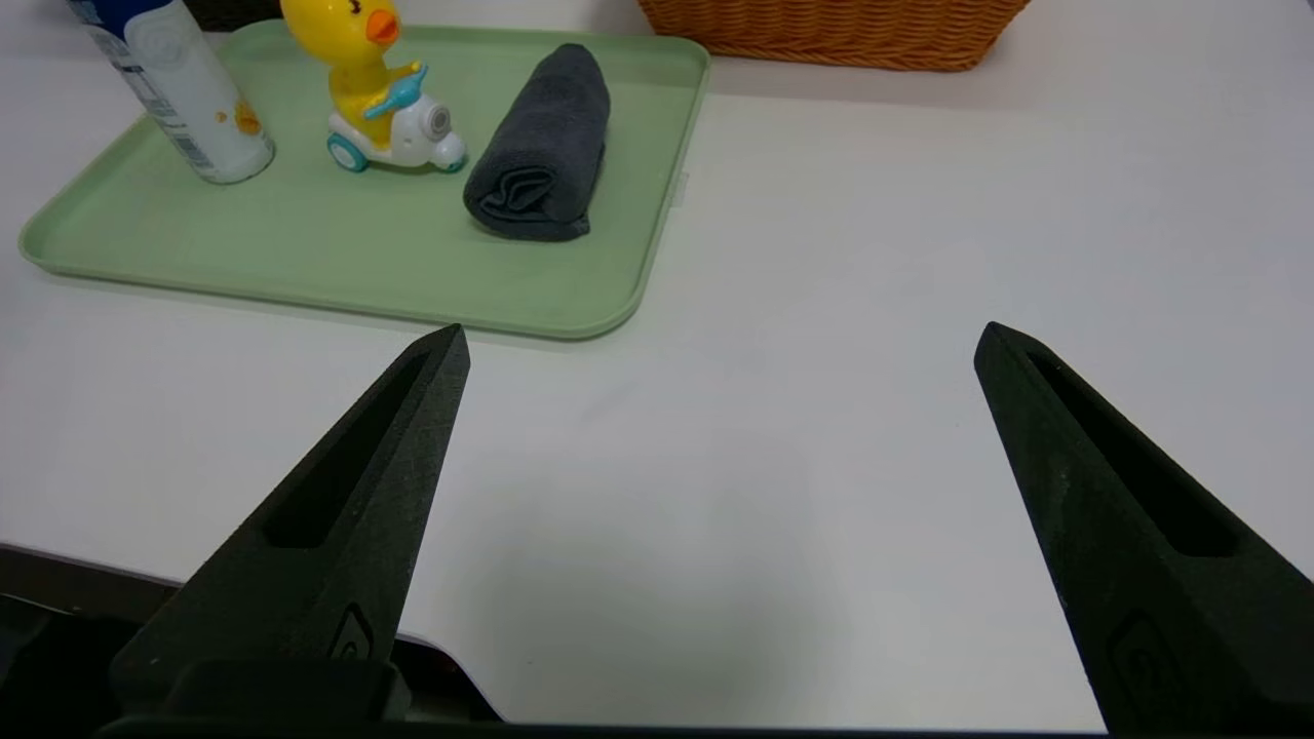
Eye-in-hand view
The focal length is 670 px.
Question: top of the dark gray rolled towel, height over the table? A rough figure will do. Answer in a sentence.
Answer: Its top is 6 centimetres up.

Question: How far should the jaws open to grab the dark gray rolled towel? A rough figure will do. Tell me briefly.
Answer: Approximately 6 centimetres.

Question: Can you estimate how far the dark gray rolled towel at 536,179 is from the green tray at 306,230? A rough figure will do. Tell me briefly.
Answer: approx 15 centimetres

